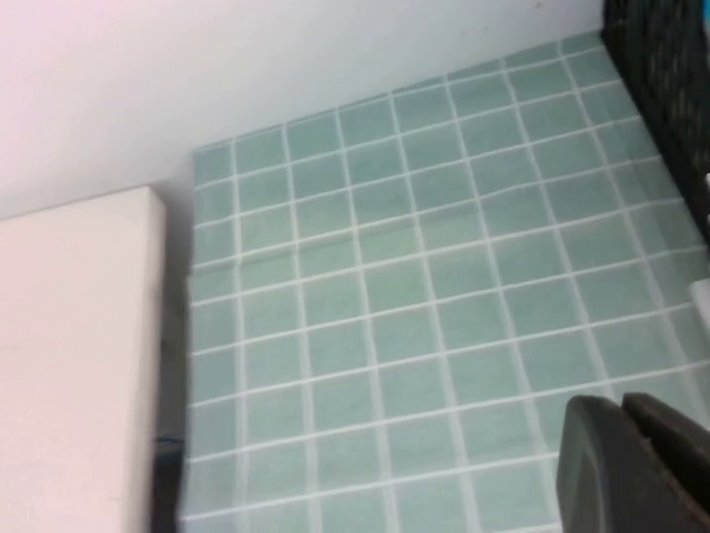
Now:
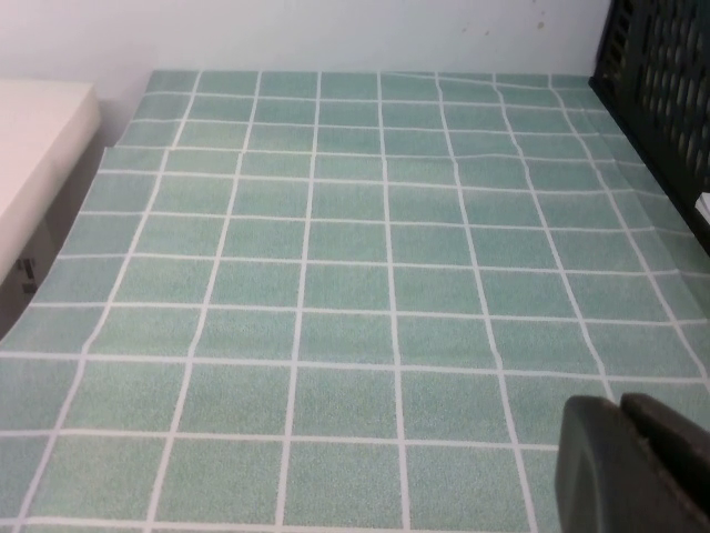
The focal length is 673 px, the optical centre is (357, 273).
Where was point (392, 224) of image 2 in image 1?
[437, 304]
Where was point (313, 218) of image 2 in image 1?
[371, 313]
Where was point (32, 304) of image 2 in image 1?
[189, 460]
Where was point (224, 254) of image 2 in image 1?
[312, 374]
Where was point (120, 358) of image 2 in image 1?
[266, 501]
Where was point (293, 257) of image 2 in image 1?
[365, 364]
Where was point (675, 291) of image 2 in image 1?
[688, 328]
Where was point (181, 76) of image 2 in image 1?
[218, 154]
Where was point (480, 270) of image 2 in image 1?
[518, 341]
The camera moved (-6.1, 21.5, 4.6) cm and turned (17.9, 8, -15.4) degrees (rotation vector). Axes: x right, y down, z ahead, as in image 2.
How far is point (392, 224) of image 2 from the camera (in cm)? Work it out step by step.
Same point in image 1: (437, 304)
Lens distortion: small
With the camera's turn undone = (437, 304) rotated by (-17.9, -8, 15.4) degrees = (304, 531)
Parallax in y = 531 - 224 = 307 px
Pixels from centre = 531 - 273 = 258 px
Depth = (focal length · move down - pixels from centre · move ahead) / parallax = (673 · 21.5 - 258 · 4.6) / 307 = (14469.5 - 1186.8) / 307 = 13282.7 / 307 = 43.3 cm
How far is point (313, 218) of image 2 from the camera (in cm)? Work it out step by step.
Same point in image 1: (371, 313)
Lens distortion: small
With the camera's turn undone = (371, 313) rotated by (-17.9, -8, 15.4) degrees = (233, 524)
Parallax in y = 524 - 218 = 306 px
Pixels from centre = 524 - 273 = 251 px
Depth = (focal length · move down - pixels from centre · move ahead) / parallax = (673 · 21.5 - 251 · 4.6) / 306 = (14469.5 - 1154.6) / 306 = 13314.9 / 306 = 43.5 cm
